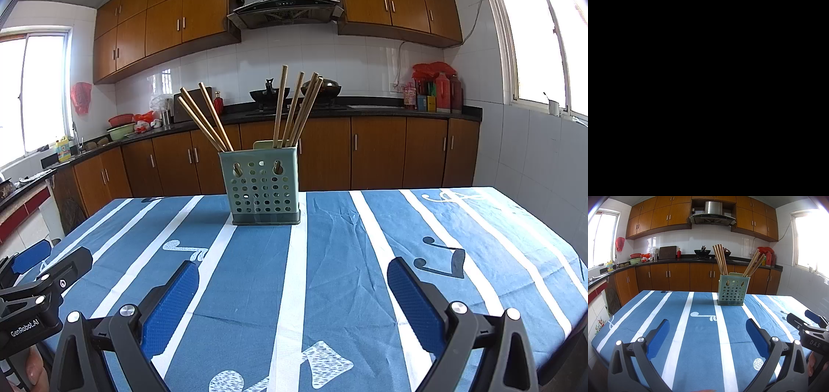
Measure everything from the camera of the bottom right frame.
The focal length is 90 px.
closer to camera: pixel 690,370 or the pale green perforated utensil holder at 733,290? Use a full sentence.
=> Looking at pixel 690,370 and the pale green perforated utensil holder at 733,290, the camera sits closer to pixel 690,370.
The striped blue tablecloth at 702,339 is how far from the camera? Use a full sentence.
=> From where the picture was taken, the striped blue tablecloth at 702,339 is about 243 mm away.
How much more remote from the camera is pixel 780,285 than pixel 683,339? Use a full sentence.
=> The distance from the camera to pixel 780,285 exceeds that to pixel 683,339 by 1378 mm.
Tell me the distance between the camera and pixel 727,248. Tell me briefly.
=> Looking through the camera, pixel 727,248 is about 1890 mm away.
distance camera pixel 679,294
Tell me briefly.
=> From the lens, pixel 679,294 is about 518 mm away.
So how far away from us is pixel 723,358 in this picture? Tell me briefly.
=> From the lens, pixel 723,358 is about 185 mm away.
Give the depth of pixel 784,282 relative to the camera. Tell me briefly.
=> The camera sees pixel 784,282 at a depth of 1475 mm.
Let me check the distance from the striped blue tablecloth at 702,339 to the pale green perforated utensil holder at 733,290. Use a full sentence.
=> The direct distance between the striped blue tablecloth at 702,339 and the pale green perforated utensil holder at 733,290 works out to 251 mm.
